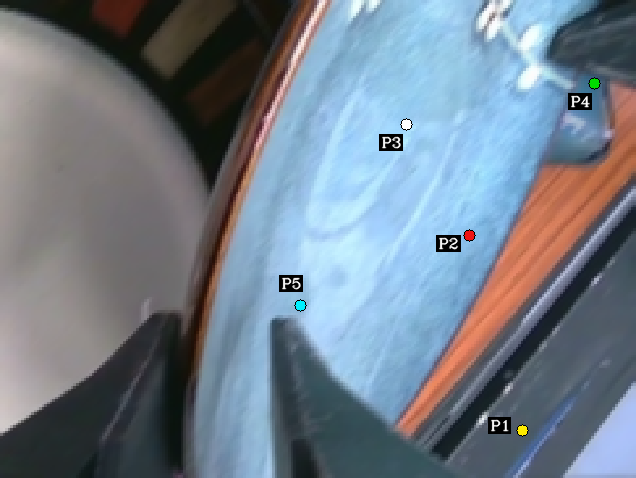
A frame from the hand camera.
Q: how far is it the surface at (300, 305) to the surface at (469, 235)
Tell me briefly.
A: 0.086 meters
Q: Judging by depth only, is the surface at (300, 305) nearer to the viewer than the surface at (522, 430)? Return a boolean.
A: True
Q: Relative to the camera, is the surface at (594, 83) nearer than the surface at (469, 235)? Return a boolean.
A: False
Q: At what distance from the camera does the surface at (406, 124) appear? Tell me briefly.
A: The surface at (406, 124) sits about 0.196 meters away.
